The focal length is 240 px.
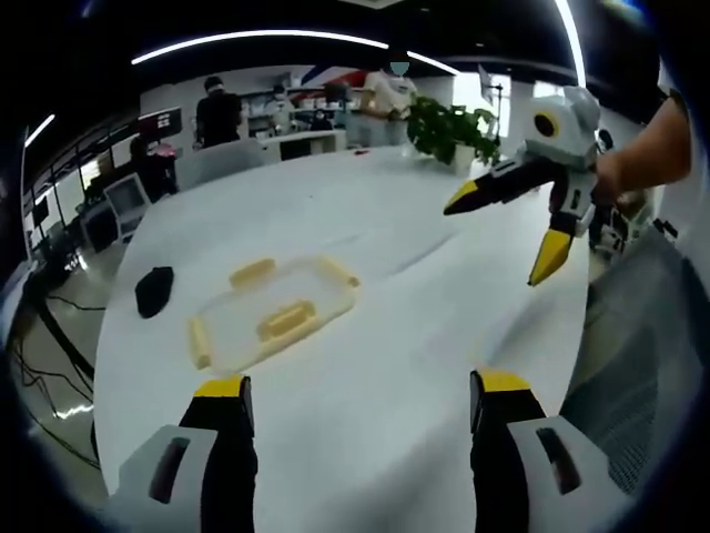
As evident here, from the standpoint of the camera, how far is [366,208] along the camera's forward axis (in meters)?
0.474

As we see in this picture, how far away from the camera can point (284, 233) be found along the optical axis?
0.391 meters

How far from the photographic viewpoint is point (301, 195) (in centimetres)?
55.1

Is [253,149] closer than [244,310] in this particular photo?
No

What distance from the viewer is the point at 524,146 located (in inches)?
7.50

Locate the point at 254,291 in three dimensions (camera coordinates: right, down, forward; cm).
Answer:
(-13.2, 3.0, 27.0)

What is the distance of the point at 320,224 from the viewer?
41.7 centimetres

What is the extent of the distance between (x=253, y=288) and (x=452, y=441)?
26.9cm

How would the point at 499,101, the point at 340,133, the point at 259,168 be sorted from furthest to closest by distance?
the point at 340,133 > the point at 499,101 > the point at 259,168

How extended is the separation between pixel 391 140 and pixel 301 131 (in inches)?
137.25

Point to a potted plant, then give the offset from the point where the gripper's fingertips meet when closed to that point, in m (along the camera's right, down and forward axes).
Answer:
[453,131], offset (0.319, -0.517, 0.545)

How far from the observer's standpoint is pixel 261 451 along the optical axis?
12.4 centimetres

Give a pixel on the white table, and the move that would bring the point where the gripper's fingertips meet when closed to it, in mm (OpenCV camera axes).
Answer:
[388, 255], offset (42, -66, 208)

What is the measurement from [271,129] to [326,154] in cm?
390.3

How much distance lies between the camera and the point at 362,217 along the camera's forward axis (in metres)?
0.439

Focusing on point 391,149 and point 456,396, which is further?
point 391,149

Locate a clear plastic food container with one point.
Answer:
(270, 315)

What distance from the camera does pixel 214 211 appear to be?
51.0cm

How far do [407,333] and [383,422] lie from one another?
0.307 ft

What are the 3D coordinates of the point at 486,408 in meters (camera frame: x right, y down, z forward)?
(0.047, 0.053, 0.068)
